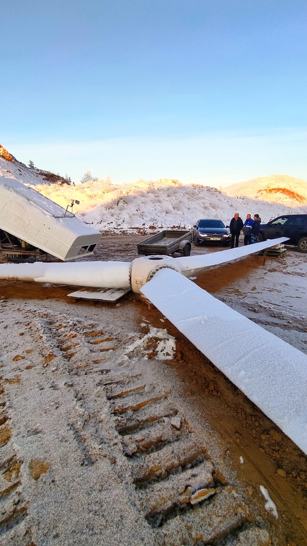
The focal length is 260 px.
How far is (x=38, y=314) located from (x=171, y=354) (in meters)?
2.52

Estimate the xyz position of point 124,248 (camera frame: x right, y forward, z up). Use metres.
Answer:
(-1.32, 11.84, 1.12)

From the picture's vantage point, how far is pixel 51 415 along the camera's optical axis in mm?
2189

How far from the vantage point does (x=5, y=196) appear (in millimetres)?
6711

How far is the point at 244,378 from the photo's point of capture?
1694 millimetres

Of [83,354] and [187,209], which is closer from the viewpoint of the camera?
[83,354]

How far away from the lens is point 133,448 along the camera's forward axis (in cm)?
192

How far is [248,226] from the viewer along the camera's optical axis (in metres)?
10.5

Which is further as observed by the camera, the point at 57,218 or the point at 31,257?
the point at 31,257

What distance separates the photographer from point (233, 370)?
178 centimetres

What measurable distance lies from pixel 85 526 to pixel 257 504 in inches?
40.3

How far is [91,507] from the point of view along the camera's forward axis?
1525mm

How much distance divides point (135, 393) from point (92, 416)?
0.46m

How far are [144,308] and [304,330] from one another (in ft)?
8.65

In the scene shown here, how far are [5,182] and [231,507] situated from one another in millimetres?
7854

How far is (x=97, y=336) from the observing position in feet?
11.9

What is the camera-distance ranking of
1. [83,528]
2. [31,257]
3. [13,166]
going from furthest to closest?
[13,166] > [31,257] > [83,528]

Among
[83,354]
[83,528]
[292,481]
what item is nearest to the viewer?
[83,528]

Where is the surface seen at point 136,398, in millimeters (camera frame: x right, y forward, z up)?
(-162, 2420, -1180)

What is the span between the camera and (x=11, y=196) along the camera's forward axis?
6684mm

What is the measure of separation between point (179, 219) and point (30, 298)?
1974 centimetres

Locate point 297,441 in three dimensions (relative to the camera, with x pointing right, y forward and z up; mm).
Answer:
(723, 1293, -843)

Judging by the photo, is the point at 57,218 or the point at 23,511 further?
the point at 57,218
